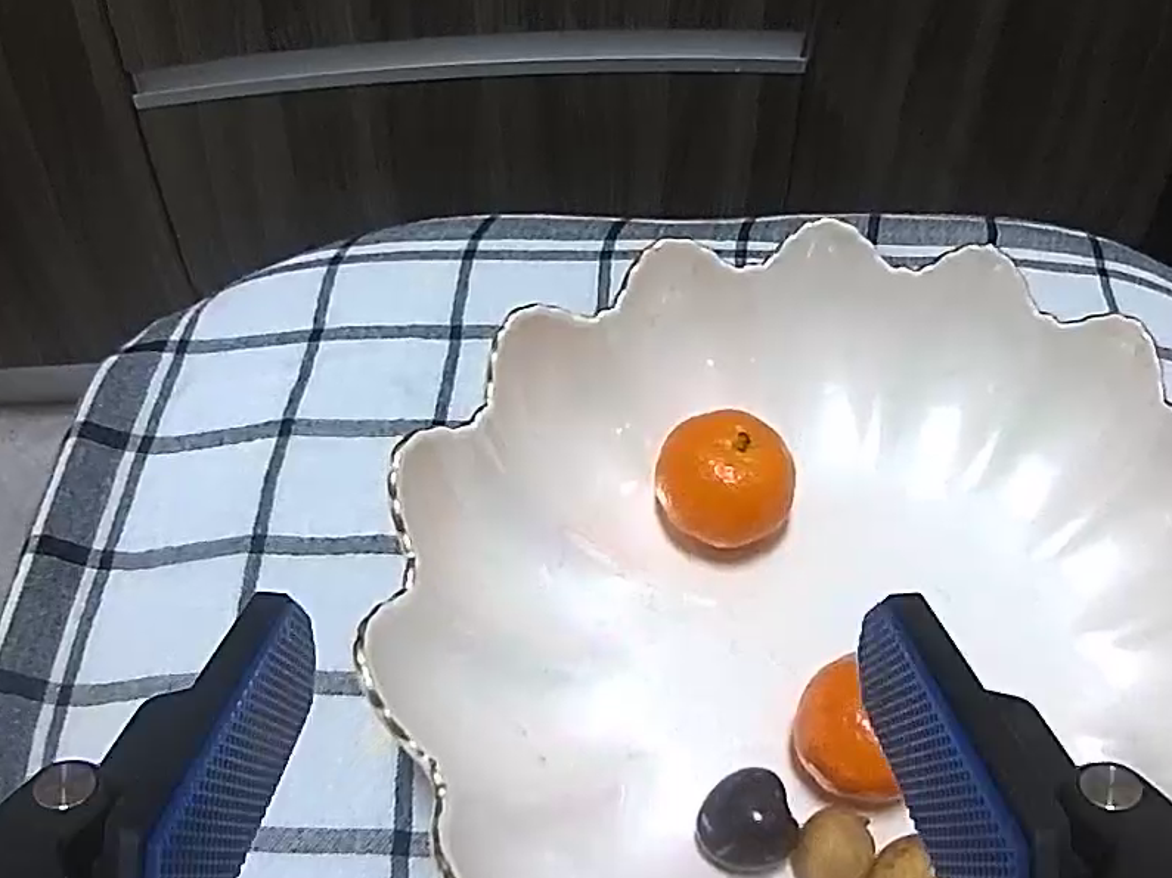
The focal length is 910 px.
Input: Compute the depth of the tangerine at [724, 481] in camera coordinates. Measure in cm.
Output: It's about 28.1 centimetres away.
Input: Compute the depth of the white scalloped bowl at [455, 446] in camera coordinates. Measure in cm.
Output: It's about 26.5 centimetres away.
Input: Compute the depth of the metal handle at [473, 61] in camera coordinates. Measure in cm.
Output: It's about 70.8 centimetres away.
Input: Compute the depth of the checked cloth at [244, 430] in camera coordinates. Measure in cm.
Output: It's about 33.9 centimetres away.
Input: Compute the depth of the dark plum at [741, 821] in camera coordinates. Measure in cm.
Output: It's about 21.3 centimetres away.
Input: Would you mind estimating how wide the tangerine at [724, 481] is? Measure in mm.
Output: I'd estimate 46 millimetres.
